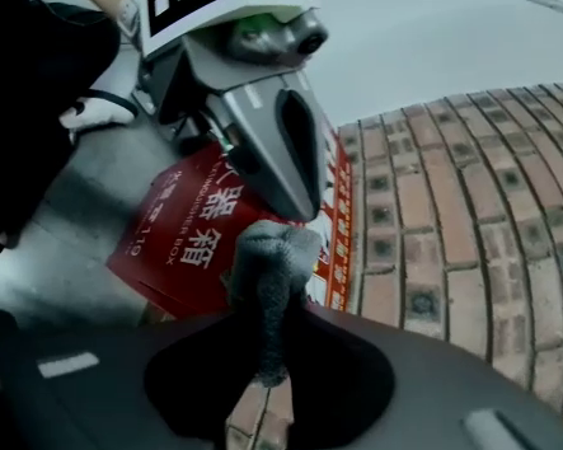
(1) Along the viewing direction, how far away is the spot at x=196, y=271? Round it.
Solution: 19 centimetres.
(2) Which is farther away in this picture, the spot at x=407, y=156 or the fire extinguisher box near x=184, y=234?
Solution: Farther: the spot at x=407, y=156
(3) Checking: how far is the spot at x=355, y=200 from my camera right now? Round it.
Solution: Approximately 37 centimetres.
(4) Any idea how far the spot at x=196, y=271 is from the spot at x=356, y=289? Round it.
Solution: I get 23 centimetres.
